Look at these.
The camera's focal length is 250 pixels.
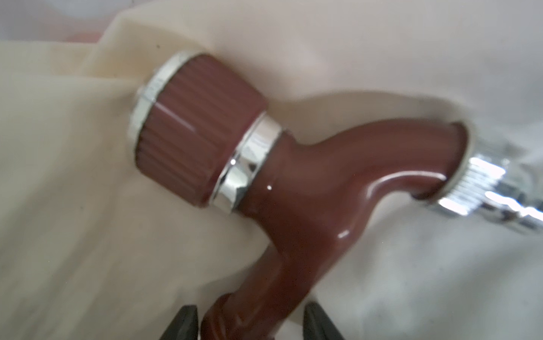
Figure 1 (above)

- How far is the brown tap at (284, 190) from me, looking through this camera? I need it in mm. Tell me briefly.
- Close to 68mm.
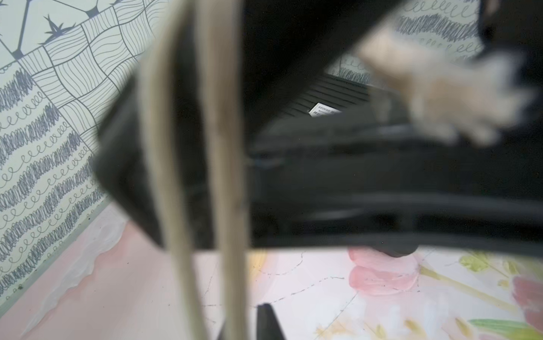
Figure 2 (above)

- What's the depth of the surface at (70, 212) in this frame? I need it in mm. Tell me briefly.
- Close to 462mm.
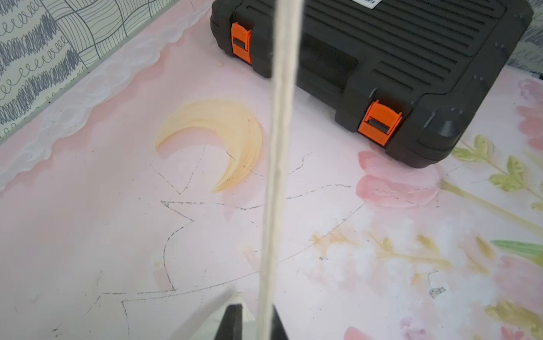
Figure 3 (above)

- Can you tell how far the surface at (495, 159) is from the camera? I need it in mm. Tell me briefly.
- 345mm, roughly.
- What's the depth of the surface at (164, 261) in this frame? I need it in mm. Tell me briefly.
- Approximately 275mm.
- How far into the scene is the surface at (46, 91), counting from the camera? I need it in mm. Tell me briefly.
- Close to 400mm.
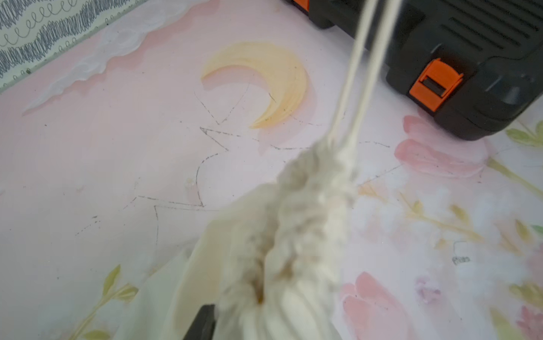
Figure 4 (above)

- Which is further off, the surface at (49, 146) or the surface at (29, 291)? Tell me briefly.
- The surface at (49, 146) is deeper.
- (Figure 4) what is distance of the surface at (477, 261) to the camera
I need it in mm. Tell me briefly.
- The camera is 268mm from the surface at (477, 261).
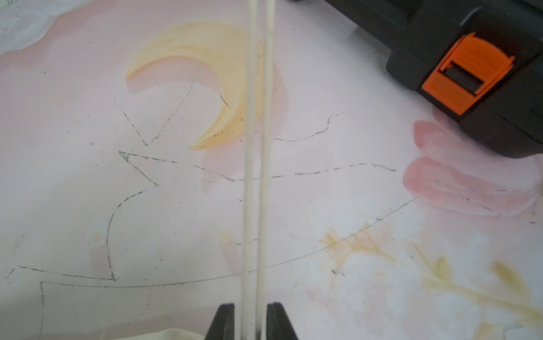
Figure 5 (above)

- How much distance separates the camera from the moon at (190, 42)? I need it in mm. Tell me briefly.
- I'd estimate 268mm.
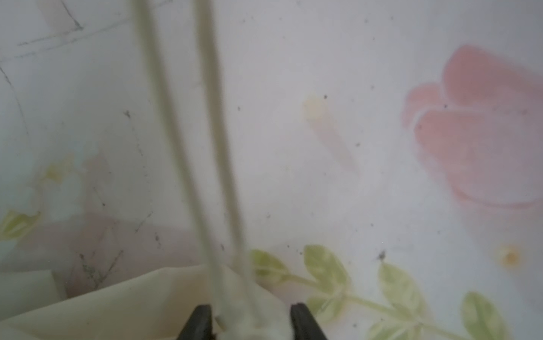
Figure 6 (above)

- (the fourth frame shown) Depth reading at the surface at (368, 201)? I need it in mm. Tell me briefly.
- 291mm.
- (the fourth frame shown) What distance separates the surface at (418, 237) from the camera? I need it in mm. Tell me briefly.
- Looks like 276mm.
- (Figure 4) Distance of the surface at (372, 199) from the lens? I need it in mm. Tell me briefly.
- About 292mm from the camera.
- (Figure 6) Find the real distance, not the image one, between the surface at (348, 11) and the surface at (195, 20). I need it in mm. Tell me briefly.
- It's about 71mm.
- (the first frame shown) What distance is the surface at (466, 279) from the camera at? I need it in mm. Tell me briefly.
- It's 90mm away.
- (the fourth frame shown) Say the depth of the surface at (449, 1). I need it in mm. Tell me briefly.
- That's 311mm.
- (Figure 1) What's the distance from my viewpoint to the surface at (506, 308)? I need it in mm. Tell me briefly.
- About 88mm from the camera.
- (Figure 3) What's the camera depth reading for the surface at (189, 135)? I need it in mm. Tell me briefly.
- Looks like 356mm.
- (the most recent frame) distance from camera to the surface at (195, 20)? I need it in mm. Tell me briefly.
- The surface at (195, 20) sits about 122mm away.
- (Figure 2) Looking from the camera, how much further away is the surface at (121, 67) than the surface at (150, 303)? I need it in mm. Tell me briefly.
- About 103mm.
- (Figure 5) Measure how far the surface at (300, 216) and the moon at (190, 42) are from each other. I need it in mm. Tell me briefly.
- Roughly 207mm in a straight line.
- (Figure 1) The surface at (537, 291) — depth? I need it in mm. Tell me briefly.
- The depth is 86mm.
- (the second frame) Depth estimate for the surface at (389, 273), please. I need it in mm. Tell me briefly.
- 384mm or so.
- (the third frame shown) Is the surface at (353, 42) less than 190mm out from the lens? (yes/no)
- No
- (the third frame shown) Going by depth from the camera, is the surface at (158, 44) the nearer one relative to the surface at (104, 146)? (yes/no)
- No
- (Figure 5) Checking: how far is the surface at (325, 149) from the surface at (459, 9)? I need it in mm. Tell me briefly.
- approx 121mm
